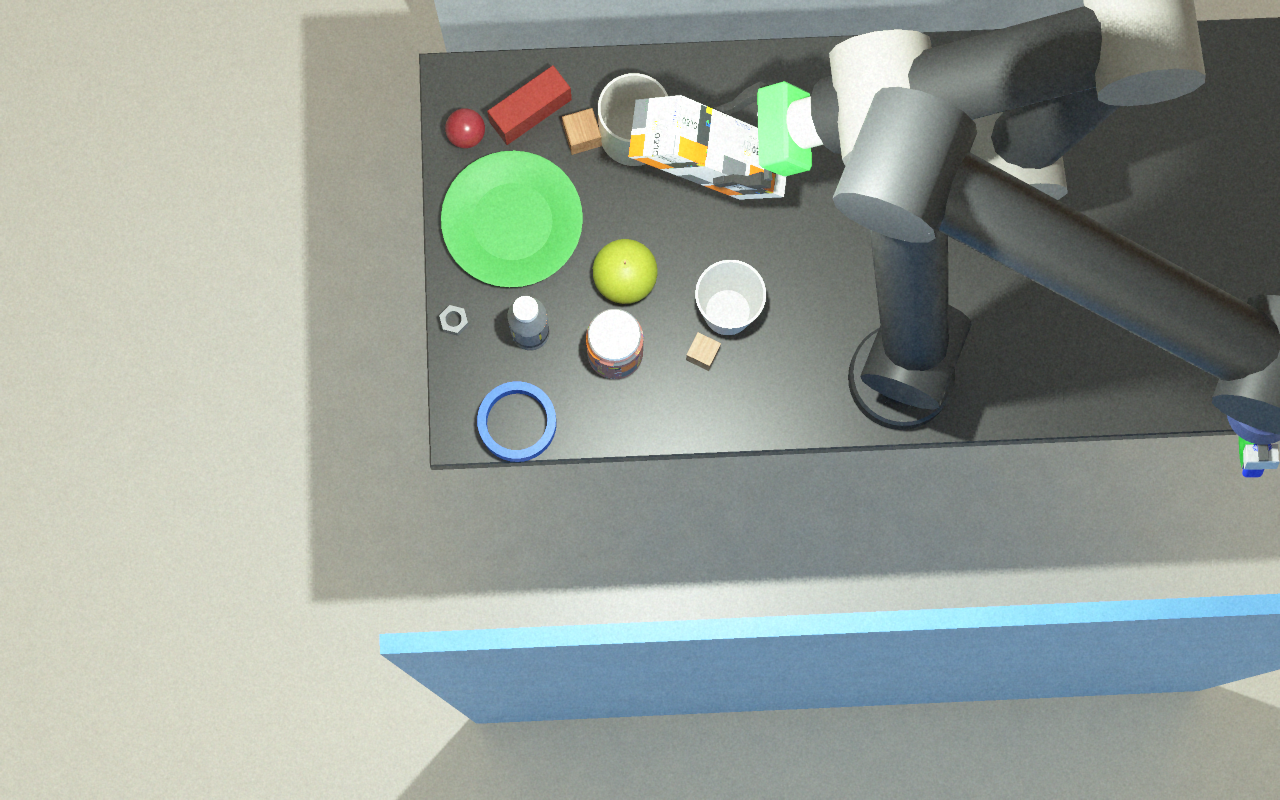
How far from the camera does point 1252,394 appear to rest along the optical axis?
2095mm

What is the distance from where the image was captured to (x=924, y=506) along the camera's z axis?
3543 millimetres

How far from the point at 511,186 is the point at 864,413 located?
0.531 metres

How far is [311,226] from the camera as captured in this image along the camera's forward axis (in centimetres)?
363.5

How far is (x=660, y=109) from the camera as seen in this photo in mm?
2403

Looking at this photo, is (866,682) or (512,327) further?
(866,682)

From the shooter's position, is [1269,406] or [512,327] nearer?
[1269,406]

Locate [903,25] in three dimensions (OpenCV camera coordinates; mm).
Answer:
(413, -587, 3438)

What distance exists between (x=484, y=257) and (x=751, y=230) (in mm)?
339

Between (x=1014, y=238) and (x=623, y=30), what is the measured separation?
151.8 centimetres

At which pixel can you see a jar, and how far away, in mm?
(614,344), 2644 mm

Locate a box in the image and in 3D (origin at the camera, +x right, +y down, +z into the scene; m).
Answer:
[698, 144], at (0.064, -0.281, 2.412)

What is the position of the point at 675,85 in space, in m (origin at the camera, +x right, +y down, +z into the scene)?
(0.046, -0.404, 2.816)

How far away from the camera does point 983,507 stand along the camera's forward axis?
11.623ft

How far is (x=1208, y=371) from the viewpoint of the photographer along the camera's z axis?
6.947ft

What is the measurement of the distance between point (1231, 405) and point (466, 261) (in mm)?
1020

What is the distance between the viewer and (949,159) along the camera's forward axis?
6.408 feet

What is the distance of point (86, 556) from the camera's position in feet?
11.569

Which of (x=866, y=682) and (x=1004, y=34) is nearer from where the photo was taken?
(x=1004, y=34)
